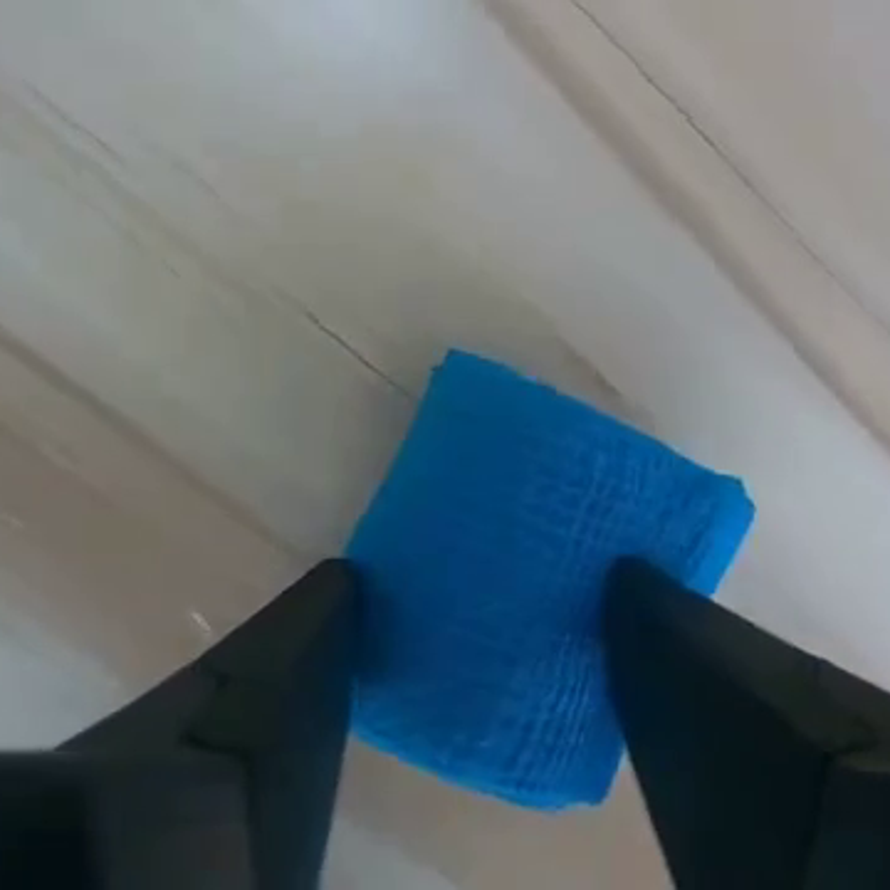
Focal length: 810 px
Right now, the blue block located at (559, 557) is 14 millimeters from the gripper tips.
